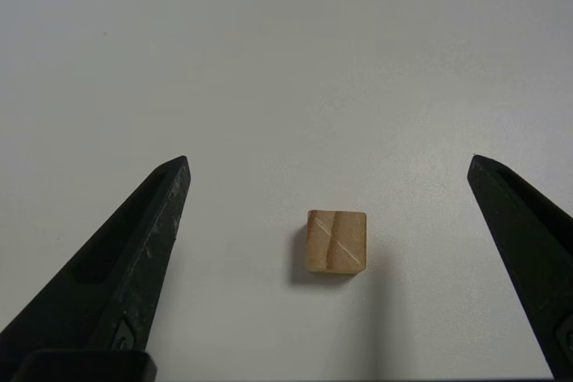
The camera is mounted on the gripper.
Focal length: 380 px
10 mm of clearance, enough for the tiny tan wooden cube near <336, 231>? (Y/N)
N
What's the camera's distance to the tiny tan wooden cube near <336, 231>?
Maybe 16 cm.
